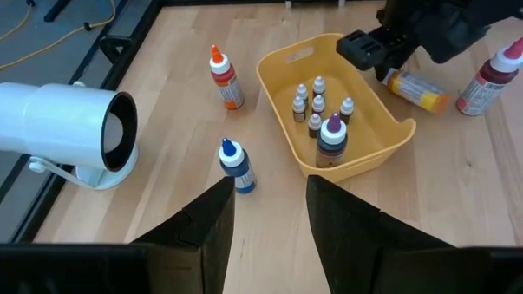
Distance of the yellow tray located at (306, 60) from the gripper fingertips? Answer: Approx. 14.1 in
The blue bottle located at (232, 156) — left of the gripper or not? Answer: Yep
Where is the orange bottle located at (223, 73) vertically relative to where my hand is pointing, in the wrist camera image? Answer: Up: 0.3 in
Could you tell me how far to the left or right the orange bottle located at (223, 73) is from the fingers? Answer: Left: 1.9 in
How far must the end effector move forward until its tips are level with the orange bottle located at (223, 73)? Answer: Approx. 12.6 in
